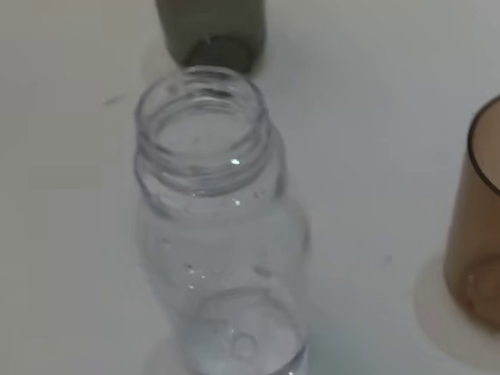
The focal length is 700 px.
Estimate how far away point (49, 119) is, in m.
0.418
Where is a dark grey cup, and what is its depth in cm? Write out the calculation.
Location: (207, 14)
Edge pixels: (159, 20), (265, 20)
Size in pixels = 265 - 159 = 106 px
Actual size ~ 6.3 cm
Distance = focal length * actual size / size in pixels = 700 * 6.3 / 106 = 41.6 cm
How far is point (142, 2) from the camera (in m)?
0.468
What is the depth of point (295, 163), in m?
0.401
